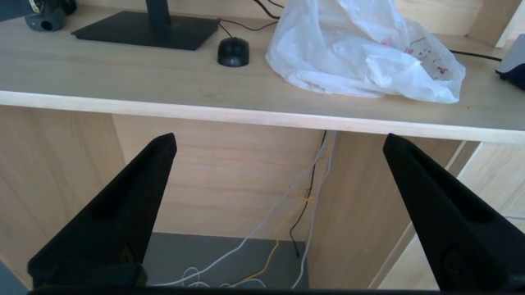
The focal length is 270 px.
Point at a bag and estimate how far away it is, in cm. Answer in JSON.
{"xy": [349, 49], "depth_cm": 31.3}
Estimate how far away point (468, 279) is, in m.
0.074
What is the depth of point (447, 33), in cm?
69.3
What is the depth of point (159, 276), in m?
1.045
